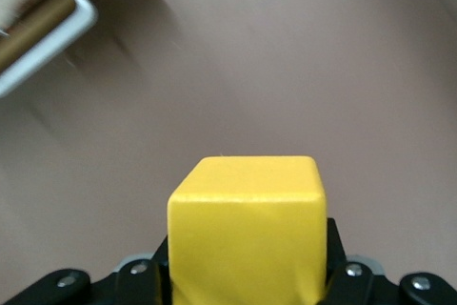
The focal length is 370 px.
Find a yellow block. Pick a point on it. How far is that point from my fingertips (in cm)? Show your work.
Where the fingertips would meet: pixel (259, 237), depth ≈ 16.4 cm
Yellow block: pixel (248, 234), depth ≈ 11.5 cm
Ahead = object depth - fingertip depth = 11.5 - 16.4 = -4.9 cm
Right of the fingertips ≈ 0.0 cm
Down from the fingertips ≈ -1.9 cm
Total distance = √(ahead² + right² + down²) = √((-4.9)² + 0.0² + (-1.9)²) = 5.3 cm
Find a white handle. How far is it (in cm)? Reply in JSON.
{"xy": [83, 18], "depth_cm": 42.6}
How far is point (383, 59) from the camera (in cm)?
56.2
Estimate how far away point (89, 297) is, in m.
0.108
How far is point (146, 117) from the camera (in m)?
0.565
